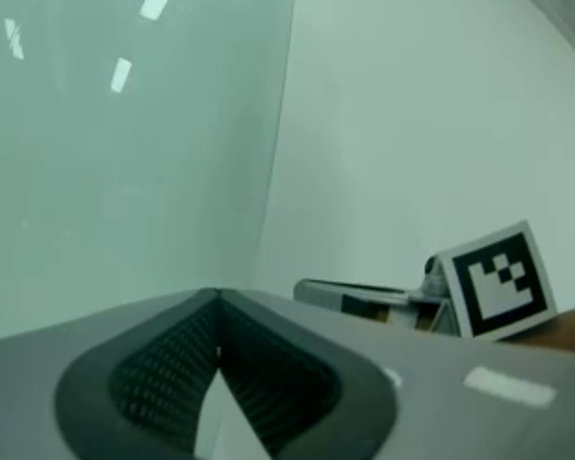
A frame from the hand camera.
distance from camera to the spot at (299, 353) = 7.8 cm
depth at the spot at (316, 182) = 44.9 cm
the spot at (312, 260) camera distance = 45.4 cm
depth to the spot at (392, 245) = 50.2 cm
line length the spot at (368, 264) to the spot at (316, 182) = 16.4 cm
the spot at (236, 295) depth = 10.7 cm
the spot at (338, 76) camera depth = 45.9 cm
lens-to-spot at (368, 264) distance = 48.9 cm
